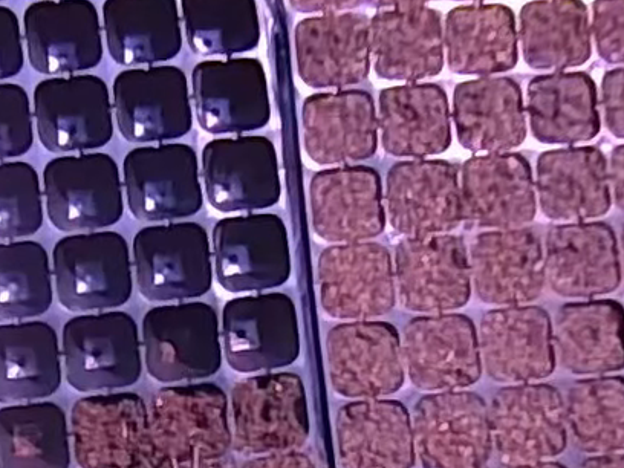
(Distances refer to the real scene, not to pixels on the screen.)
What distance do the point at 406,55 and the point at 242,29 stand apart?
4.36 inches

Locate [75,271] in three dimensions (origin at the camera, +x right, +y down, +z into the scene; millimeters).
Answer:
(-161, 25, 660)

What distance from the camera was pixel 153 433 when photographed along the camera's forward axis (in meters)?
0.619

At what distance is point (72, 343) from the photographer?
0.650m

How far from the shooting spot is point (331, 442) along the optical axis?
25.81 inches

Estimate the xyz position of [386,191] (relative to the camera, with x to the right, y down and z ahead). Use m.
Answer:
(0.045, -0.026, 0.690)

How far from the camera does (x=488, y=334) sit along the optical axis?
694mm

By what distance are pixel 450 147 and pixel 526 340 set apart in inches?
5.44

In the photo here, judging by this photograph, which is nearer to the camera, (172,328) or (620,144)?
(172,328)

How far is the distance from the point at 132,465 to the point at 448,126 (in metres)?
0.310

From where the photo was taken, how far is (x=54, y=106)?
0.672 m

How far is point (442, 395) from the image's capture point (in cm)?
67.8

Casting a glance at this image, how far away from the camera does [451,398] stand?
0.679 m

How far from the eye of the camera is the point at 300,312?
658mm

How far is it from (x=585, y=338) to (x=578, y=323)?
11 millimetres

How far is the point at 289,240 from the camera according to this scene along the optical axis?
659 mm

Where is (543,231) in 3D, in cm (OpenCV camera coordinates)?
(14.8, 0.1, 71.4)

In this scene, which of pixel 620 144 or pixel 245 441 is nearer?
pixel 245 441

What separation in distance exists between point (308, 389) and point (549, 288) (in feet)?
0.587

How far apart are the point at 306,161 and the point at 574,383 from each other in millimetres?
230
